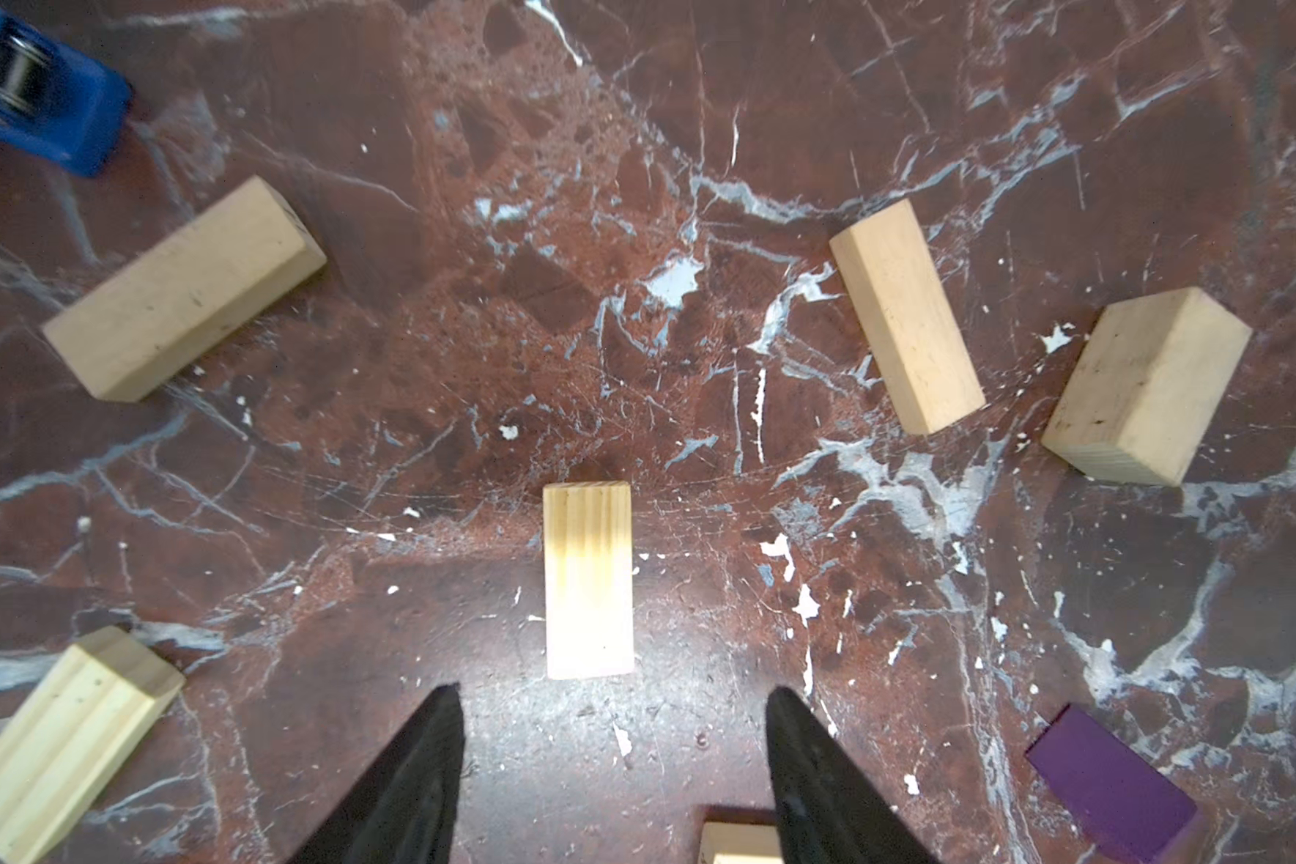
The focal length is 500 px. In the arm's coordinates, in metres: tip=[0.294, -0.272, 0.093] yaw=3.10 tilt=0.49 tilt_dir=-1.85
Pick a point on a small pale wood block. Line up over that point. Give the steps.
Small pale wood block: at (588, 580)
Spot straight below the gripper: (588, 603)
Offset right in the image ~ 0.001 m
Offset up in the image ~ 0.008 m
Image right, in the arm's axes = (cos(yaw), sin(yaw)) = (cos(3.10), sin(3.10)) = (-0.999, 0.042)
Image up, in the arm's axes = (-sin(yaw), cos(yaw)) = (-0.042, -0.999)
Move = offset right * image right + offset up * image up = 0.001 * (-0.999, 0.042) + 0.008 * (-0.042, -0.999) = (-0.001, -0.008) m
Goal = tip + move = (0.294, -0.272) + (-0.001, -0.008) = (0.293, -0.280) m
Length of the move = sqrt((-0.001)**2 + (-0.008)**2) = 0.008 m
Lined up before moving (within 0.02 m)? 0.008 < 0.02, so yes
